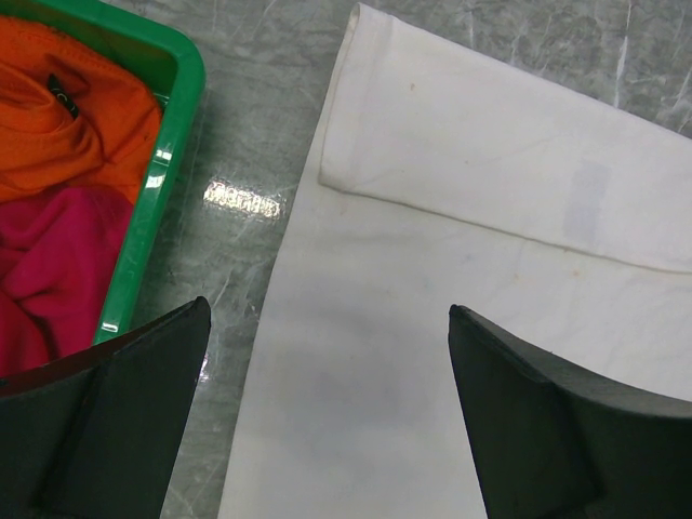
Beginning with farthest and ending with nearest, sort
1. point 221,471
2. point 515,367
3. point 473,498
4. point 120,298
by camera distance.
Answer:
point 473,498 > point 221,471 > point 120,298 > point 515,367

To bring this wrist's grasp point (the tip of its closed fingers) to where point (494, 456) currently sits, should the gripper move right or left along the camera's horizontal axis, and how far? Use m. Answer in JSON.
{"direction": "right", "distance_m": 0.043}

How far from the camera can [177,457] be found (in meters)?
0.264

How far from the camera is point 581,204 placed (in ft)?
1.014

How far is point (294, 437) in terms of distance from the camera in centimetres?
27.7

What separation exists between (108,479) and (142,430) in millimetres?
15

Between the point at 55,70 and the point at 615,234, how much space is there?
0.373 meters

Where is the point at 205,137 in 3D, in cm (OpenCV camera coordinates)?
(-8.5, -7.7, 26.0)

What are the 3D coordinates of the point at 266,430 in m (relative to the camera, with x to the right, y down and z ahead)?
(-0.050, 0.109, 0.273)

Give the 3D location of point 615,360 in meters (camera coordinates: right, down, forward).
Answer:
(0.211, 0.076, 0.325)

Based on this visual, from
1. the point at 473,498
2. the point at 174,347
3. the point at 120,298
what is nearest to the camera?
the point at 174,347

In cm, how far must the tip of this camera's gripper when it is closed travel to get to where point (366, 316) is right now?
13.7

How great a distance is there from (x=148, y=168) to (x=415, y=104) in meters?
0.174

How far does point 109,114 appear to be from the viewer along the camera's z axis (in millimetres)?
232

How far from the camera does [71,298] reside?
21.1 centimetres

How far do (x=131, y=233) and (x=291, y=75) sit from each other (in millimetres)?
145

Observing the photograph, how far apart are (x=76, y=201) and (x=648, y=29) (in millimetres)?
414

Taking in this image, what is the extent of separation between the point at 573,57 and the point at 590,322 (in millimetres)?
199

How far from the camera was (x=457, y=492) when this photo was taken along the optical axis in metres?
0.303

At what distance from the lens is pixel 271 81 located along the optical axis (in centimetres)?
26.7

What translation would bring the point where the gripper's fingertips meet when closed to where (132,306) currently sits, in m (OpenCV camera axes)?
(-0.096, 0.004, 0.053)

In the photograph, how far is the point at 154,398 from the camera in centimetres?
10.8

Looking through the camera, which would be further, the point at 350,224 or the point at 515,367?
the point at 350,224

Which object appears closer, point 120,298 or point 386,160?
point 120,298

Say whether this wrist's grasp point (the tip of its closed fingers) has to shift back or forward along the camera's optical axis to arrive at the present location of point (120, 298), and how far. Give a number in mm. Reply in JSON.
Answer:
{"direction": "forward", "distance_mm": 47}

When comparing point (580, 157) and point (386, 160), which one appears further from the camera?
point (580, 157)

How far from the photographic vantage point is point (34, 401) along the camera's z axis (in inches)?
2.63
